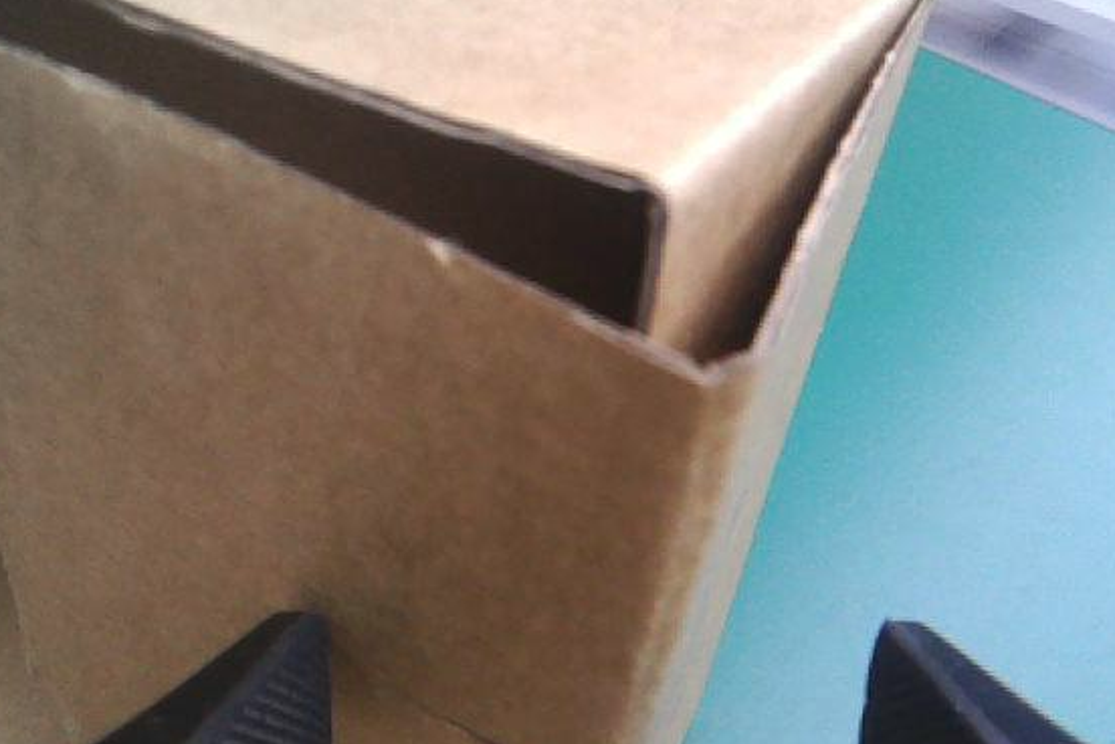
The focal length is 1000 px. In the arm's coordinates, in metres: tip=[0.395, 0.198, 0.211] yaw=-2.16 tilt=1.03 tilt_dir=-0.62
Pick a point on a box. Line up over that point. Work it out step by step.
Box: at (380, 308)
Spot straight below the gripper: (598, 686)
Gap right in the image ≈ -0.024 m
Gap up in the image ≈ 0.016 m
Image right, in the arm's axes = (cos(yaw), sin(yaw)) = (cos(-2.16), sin(-2.16)) = (-0.556, -0.831)
Image up, in the arm's axes = (-sin(yaw), cos(yaw)) = (0.831, -0.556)
Move = gap right × image right + gap up × image up = -0.024 × (-0.556, -0.831) + 0.016 × (0.831, -0.556) = (0.027, 0.011) m
Goal = tip + move = (0.395, 0.198) + (0.027, 0.011) = (0.422, 0.209) m
Distance to move = √(0.027² + 0.011²) = 0.029 m
Lined up already (within 0.02 m)? 0.029 ≥ 0.02, so no
